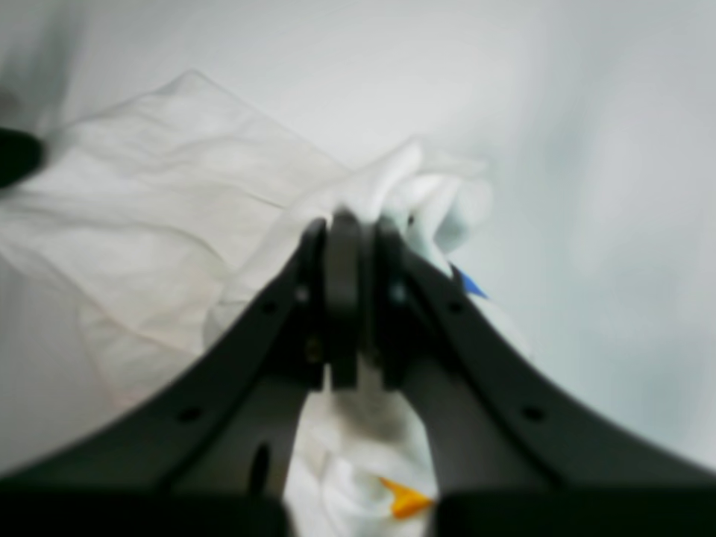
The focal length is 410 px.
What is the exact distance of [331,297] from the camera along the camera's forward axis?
0.091 meters

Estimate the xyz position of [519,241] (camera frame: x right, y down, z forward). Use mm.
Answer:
(114, -19, 288)

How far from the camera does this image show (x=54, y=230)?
1.111 feet

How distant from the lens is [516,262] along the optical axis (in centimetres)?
28.4

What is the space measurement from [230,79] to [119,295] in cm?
21.3

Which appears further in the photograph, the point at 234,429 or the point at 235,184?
the point at 235,184

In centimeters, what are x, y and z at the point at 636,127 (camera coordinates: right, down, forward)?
(20.5, -10.4, 29.7)

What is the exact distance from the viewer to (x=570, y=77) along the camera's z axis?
1.041 feet

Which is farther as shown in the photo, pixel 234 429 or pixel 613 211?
pixel 613 211

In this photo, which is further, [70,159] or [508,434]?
[70,159]

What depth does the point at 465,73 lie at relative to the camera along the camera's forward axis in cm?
33.4

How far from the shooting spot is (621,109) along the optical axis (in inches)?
11.92

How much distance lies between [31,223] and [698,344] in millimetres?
501

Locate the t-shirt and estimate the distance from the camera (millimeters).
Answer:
(168, 201), 344 millimeters

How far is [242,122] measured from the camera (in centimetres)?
36.0

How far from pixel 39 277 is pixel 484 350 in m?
0.399

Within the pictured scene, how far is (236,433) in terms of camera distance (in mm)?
61

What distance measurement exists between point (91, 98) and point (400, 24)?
0.994 feet
